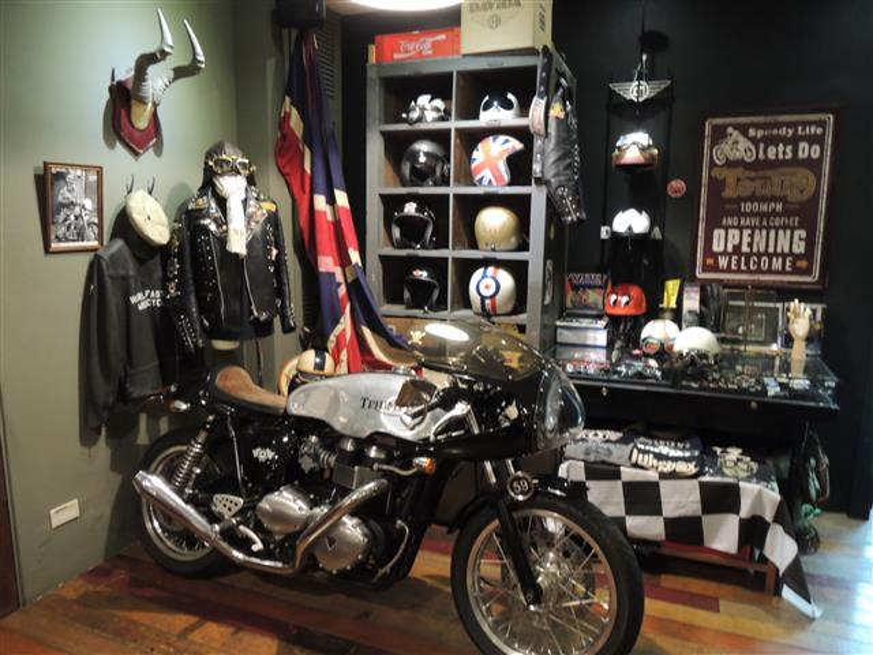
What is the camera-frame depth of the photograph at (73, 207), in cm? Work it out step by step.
Edge pixels: (72, 163), (72, 252)
Physical size across the line of sight ≈ 35.4 cm
Size in the image = 252 - 163 = 89 px
Focal length ≈ 610 px
Depth = focal length · physical size / size in the image = 610 · 35.4 / 89 = 242.6 cm
